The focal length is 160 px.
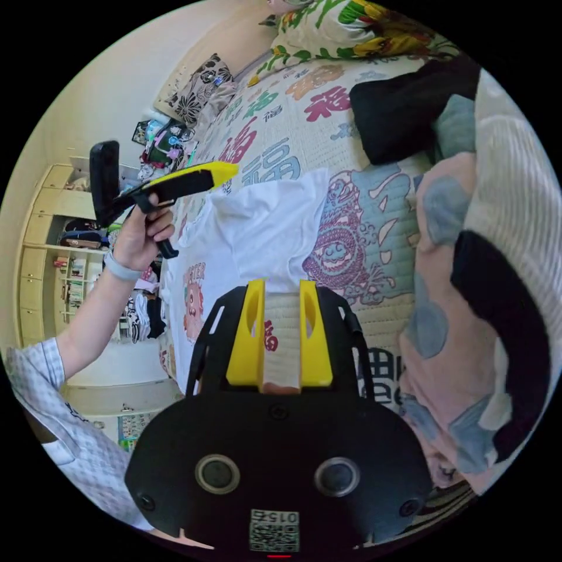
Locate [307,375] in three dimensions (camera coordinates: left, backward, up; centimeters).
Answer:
(-1.0, -6.1, -3.6)

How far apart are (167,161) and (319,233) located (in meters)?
2.15

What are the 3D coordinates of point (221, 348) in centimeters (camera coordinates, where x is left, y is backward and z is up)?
(2.9, -7.1, -2.9)

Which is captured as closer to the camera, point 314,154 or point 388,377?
point 388,377

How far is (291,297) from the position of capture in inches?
8.91

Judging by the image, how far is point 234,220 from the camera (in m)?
0.33

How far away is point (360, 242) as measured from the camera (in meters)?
0.17

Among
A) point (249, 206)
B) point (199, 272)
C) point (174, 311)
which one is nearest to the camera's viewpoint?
point (249, 206)

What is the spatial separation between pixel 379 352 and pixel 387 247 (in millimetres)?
113

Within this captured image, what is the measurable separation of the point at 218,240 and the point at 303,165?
0.831 feet

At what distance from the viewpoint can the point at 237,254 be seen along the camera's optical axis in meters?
0.31

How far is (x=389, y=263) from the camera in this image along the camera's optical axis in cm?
15.0

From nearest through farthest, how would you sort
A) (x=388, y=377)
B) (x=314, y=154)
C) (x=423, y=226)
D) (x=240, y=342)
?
(x=240, y=342)
(x=423, y=226)
(x=388, y=377)
(x=314, y=154)

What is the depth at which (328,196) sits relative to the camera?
0.19m

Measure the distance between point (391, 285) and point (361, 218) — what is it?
8.3cm

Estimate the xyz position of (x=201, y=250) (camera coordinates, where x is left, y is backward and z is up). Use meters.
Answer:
(0.232, -0.435, 0.103)

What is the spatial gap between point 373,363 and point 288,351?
11.7 cm

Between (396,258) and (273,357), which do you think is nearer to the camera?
(396,258)

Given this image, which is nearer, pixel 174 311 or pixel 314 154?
pixel 314 154

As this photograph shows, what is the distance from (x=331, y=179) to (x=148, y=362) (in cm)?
339.3

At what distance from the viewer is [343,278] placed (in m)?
0.18

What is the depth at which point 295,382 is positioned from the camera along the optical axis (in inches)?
8.39

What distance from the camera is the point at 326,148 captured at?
19.2 cm
